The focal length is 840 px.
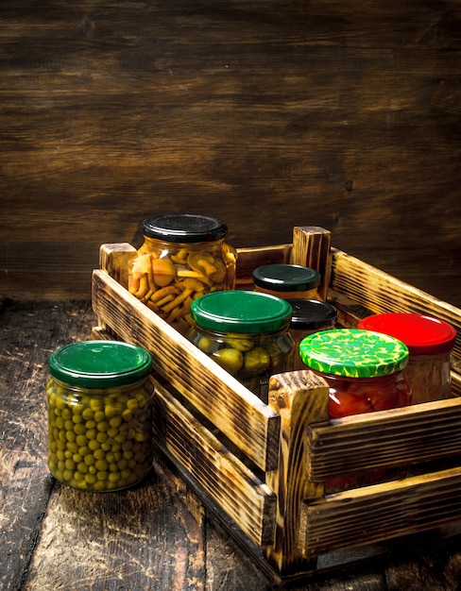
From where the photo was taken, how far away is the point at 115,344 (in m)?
0.98

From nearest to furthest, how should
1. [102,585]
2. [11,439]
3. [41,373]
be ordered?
[102,585]
[11,439]
[41,373]

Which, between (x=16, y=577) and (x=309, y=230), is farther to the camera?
(x=309, y=230)

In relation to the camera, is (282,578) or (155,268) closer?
(282,578)

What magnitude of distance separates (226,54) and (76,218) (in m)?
0.40

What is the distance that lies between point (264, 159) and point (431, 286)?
0.42 metres

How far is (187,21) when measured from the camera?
55.9 inches

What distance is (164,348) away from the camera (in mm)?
957

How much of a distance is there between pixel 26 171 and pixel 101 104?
0.59 feet

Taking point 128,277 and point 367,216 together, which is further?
point 367,216

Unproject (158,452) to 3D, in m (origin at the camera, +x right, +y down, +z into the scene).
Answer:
(-0.09, 0.19, 1.00)

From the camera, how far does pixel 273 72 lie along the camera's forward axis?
4.79ft

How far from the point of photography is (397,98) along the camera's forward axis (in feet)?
4.94

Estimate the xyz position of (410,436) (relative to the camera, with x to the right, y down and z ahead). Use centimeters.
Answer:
(17, 13, 78)

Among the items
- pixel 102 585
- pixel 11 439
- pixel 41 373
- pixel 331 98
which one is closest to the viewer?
pixel 102 585

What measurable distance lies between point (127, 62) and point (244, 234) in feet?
1.21

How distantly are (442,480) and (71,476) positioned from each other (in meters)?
0.39

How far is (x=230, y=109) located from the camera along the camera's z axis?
147 cm

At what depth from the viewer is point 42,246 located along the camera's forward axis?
1.53 m

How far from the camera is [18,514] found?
0.86 m

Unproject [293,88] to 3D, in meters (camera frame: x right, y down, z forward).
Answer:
(0.11, -0.37, 1.48)

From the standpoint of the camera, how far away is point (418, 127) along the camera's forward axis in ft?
5.02

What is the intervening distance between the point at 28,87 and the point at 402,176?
691 millimetres
